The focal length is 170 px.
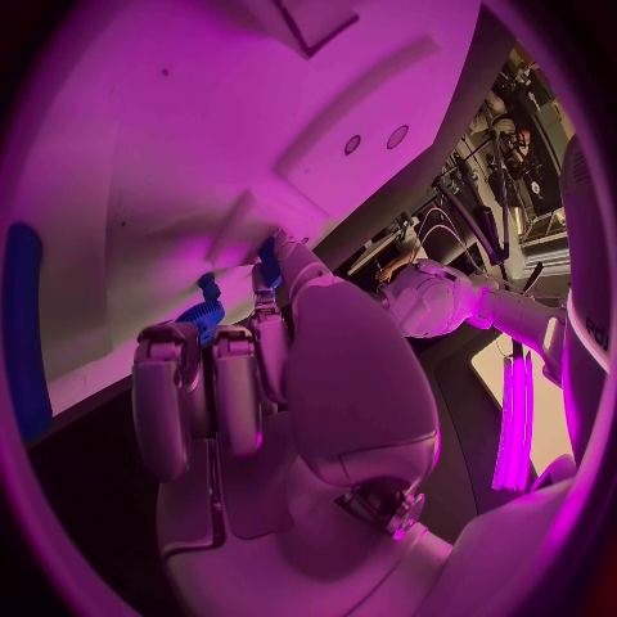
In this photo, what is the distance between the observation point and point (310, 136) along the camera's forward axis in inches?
2.75

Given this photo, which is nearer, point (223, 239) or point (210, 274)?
point (223, 239)

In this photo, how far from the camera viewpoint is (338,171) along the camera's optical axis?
0.102m

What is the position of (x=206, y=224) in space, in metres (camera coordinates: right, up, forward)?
(-0.052, 0.036, 0.080)

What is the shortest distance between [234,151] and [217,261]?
6.1cm

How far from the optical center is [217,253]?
0.329 ft

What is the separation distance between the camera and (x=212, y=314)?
15.8 cm

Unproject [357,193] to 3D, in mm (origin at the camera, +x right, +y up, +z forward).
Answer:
(55, 93, 155)

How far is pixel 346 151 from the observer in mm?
87

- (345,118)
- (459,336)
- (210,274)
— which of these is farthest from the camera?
(459,336)

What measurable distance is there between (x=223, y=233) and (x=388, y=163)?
0.506 feet

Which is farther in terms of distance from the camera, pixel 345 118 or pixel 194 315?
pixel 194 315

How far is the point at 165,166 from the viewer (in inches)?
1.65

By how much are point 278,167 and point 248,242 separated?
45 mm

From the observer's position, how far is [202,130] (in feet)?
0.138

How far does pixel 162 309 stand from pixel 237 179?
0.100 metres

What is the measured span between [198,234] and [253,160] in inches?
1.74

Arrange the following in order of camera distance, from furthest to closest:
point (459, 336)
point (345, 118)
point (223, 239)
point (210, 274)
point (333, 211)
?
1. point (459, 336)
2. point (333, 211)
3. point (210, 274)
4. point (223, 239)
5. point (345, 118)

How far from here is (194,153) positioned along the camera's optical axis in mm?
47

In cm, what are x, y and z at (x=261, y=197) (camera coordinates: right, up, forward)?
(-2.3, 5.0, 8.8)

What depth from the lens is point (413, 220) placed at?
102.1 centimetres

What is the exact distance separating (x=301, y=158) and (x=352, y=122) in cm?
3.2
